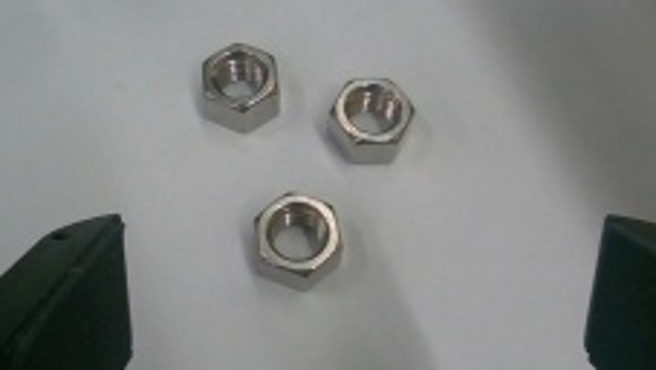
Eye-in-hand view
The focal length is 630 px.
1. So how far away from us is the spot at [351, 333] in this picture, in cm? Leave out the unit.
15.4
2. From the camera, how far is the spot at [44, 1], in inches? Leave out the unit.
7.7
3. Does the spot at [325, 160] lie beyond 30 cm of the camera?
No
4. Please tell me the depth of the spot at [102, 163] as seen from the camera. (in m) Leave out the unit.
0.171
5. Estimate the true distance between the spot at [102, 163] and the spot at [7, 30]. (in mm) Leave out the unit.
57
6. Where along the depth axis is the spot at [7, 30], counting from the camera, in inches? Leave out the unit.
7.5
